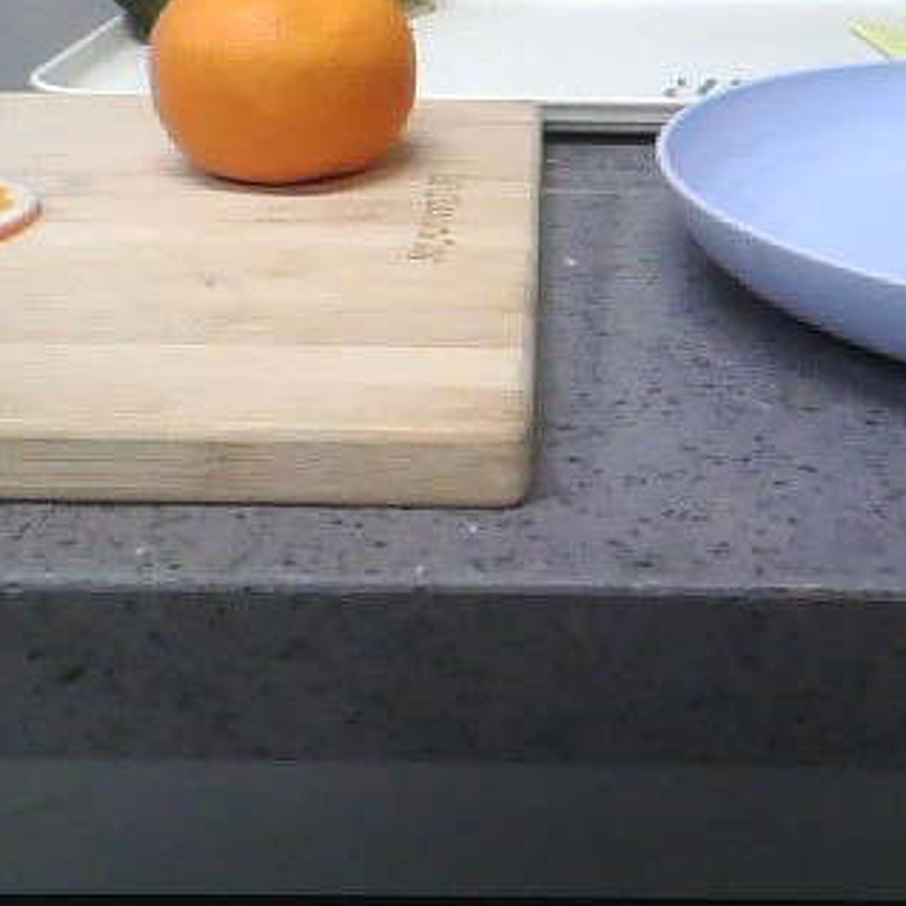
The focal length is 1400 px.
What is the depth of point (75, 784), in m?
0.284
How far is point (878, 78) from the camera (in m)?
0.456
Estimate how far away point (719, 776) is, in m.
0.282
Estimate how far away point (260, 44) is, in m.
0.362
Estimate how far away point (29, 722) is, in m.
0.255
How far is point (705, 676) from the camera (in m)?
0.248
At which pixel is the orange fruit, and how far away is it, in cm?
(269, 69), 36.2 cm
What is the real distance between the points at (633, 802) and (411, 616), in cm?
7.3
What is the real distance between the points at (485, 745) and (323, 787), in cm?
4.7
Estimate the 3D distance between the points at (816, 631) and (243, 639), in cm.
10.0
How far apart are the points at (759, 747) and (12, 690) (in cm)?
13.5
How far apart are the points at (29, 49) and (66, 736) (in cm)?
70.4
